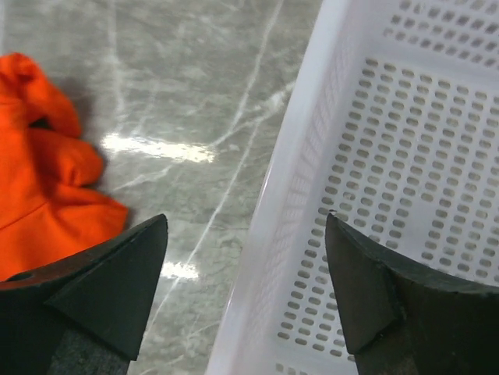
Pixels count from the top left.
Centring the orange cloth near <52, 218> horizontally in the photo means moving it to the right.
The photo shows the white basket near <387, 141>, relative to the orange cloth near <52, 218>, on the right.
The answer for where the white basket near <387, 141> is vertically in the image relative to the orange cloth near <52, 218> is up.
